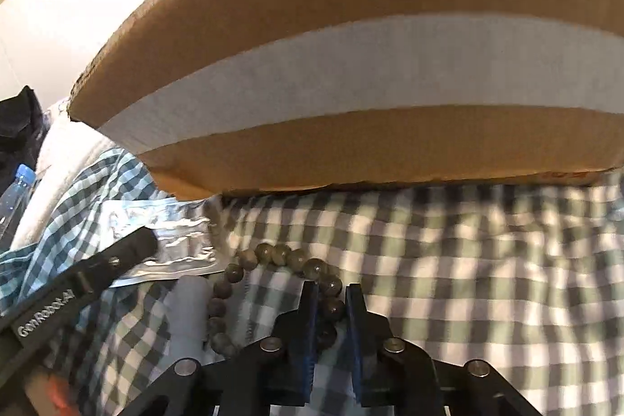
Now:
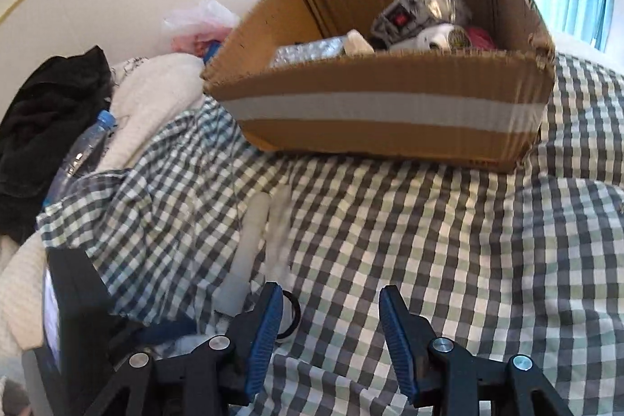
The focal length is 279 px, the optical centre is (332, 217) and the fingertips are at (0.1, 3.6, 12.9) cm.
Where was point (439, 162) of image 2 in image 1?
[496, 183]
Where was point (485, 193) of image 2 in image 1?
[568, 222]
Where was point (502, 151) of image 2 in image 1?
[618, 153]
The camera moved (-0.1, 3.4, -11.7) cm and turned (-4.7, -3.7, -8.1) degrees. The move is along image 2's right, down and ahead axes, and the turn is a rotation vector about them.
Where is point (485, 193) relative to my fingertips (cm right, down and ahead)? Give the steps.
Same point in image 1: (568, 222)
Lens distortion: too large to triangulate
Depth by eye ≈ 21.9 cm
Right of the camera ≈ 13.6 cm
Down from the camera ≈ -2.1 cm
From the fingertips = (right, down, depth) - fingertips = (13.6, -2.1, 21.9) - (0.1, 3.6, 12.9) = (13.5, -5.7, 9.0) cm
Is that point where the fingertips would close? no
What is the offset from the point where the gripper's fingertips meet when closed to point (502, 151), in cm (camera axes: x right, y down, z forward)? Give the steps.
Same point in image 1: (618, 153)
Lens distortion: too large to triangulate
Depth by eye ≈ 17.4 cm
Right of the camera ≈ 12.6 cm
Down from the camera ≈ -4.9 cm
From the fingertips = (right, down, depth) - fingertips = (12.6, -4.9, 17.4) - (0.1, 3.6, 12.9) = (12.5, -8.5, 4.5) cm
Is that point where the fingertips would close? no
